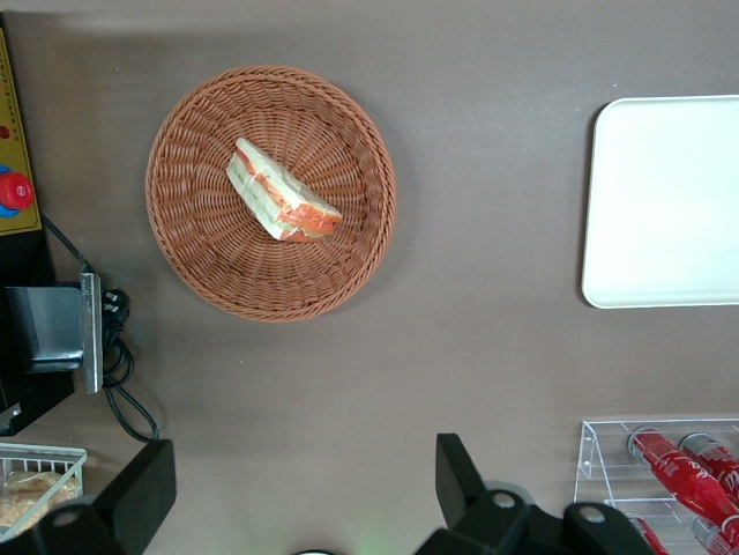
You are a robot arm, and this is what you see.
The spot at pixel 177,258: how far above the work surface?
It's 5.1 cm up.
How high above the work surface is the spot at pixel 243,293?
Its height is 3.0 cm.
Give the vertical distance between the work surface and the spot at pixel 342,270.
Its height is 2.6 cm.
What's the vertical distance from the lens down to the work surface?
The camera is at 58.7 cm.
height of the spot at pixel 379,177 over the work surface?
It's 4.6 cm up.
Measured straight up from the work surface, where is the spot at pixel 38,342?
It's 7.0 cm up.
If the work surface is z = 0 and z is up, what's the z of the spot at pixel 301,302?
Its height is 3.8 cm.
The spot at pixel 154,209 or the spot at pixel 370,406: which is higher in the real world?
The spot at pixel 154,209 is higher.
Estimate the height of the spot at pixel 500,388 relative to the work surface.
Its height is 0.0 cm.
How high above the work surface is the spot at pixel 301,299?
It's 3.5 cm up.
